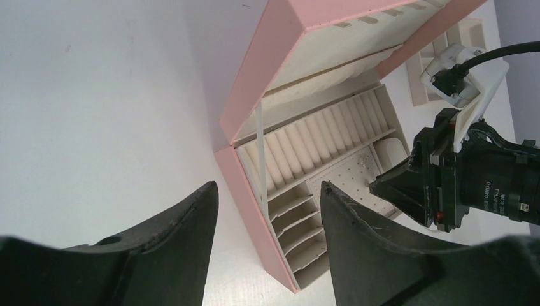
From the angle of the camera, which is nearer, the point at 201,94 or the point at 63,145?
the point at 63,145

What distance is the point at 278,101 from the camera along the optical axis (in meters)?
0.274

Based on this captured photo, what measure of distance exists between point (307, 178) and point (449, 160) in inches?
5.40

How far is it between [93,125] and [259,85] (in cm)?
22.0

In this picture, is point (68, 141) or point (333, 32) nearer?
point (333, 32)

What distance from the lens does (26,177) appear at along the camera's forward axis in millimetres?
266

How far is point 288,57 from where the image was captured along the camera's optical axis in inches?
5.51

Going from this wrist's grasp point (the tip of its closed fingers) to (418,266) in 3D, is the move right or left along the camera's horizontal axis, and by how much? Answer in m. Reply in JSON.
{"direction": "right", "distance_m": 0.028}

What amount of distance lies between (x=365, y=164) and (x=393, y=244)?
0.296m

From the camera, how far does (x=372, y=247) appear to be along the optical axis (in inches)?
2.83

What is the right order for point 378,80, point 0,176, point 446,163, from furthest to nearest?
point 378,80 > point 0,176 > point 446,163

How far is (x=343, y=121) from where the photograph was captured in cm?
34.7

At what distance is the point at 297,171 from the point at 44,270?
28.1cm

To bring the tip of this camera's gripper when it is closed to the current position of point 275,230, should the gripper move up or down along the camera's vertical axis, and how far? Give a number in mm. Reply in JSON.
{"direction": "down", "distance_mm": 64}

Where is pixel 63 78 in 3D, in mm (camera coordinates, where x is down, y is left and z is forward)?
(-79, 219, 286)

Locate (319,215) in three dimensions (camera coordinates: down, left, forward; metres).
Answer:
(0.070, -0.055, 0.313)

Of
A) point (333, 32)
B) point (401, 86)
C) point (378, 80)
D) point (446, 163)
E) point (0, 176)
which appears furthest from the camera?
point (401, 86)

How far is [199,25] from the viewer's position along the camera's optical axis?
351mm

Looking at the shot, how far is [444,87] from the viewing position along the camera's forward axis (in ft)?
0.682

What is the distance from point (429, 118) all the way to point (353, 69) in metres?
0.306

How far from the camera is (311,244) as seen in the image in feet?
1.040

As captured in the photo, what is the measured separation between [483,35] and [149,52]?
2.167 feet

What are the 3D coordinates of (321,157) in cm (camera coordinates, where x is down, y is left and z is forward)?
(0.5, -6.1, 33.0)

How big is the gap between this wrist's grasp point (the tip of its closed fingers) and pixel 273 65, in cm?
6.6

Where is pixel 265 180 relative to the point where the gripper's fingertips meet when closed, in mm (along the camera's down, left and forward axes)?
(11, 5, 143)

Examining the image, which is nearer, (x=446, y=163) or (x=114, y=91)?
(x=446, y=163)

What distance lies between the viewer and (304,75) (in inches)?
10.04
